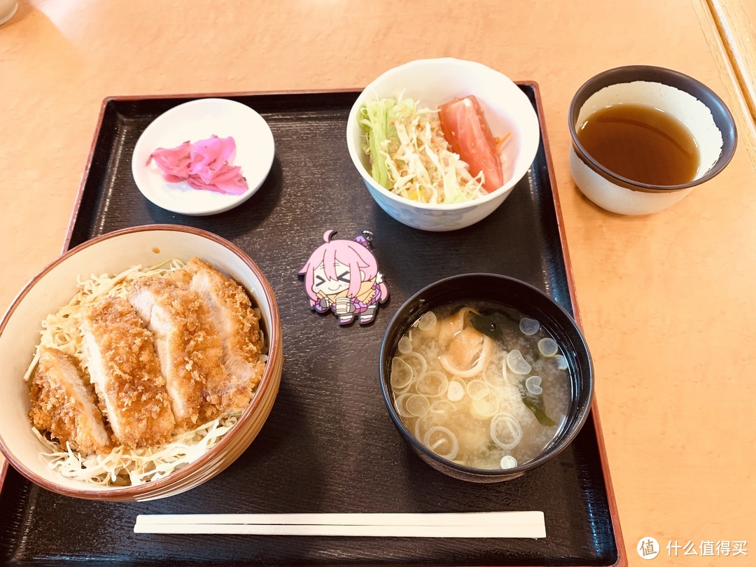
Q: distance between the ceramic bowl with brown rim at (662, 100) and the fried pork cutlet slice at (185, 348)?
~327 millimeters

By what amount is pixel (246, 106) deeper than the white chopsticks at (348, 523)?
~116 millimeters

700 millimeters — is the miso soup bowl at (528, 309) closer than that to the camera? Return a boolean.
true

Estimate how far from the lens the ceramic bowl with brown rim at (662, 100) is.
~395 millimeters

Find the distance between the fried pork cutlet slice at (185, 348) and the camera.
~296 millimeters

